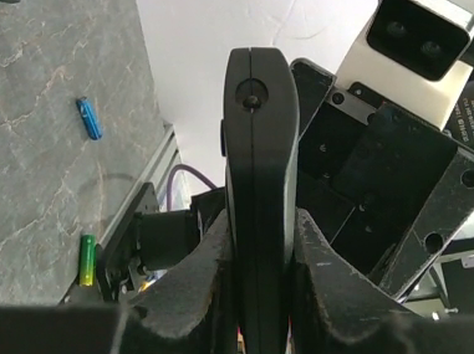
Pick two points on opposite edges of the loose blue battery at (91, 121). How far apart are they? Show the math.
True size ≈ 4.1 cm
Endpoints: (82, 98), (98, 139)
Size in pixels = sqrt((98 - 82)^2 + (139 - 98)^2) = 44 px
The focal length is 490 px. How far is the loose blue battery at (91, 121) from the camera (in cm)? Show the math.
Distance from the camera = focal length * true size / size in pixels = 490 * 4.1 / 44 = 45.7 cm
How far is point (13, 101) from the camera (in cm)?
33.7
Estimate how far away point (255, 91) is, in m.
0.089
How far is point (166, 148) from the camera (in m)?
0.742
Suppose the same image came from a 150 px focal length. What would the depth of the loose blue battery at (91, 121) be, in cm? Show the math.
Distance from the camera = focal length * true size / size in pixels = 150 * 4.1 / 44 = 14.0 cm
